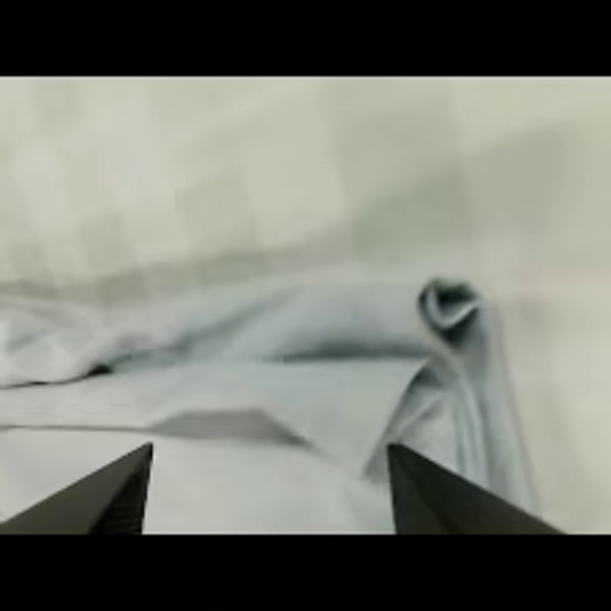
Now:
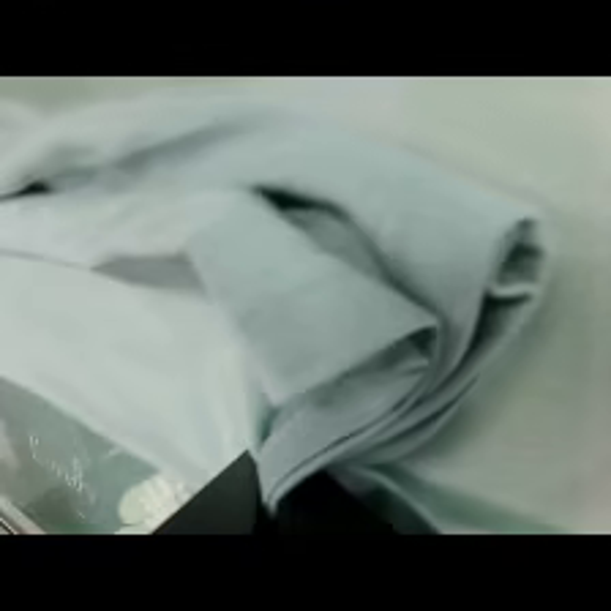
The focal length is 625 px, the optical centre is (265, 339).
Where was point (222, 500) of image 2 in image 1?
on the gripper
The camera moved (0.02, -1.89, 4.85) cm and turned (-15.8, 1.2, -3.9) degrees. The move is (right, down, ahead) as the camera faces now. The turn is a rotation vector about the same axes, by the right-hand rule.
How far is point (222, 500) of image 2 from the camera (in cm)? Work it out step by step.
Match in image 1: it moves with the camera, so can't triangulate
Depth by eye ≈ 14.7 cm
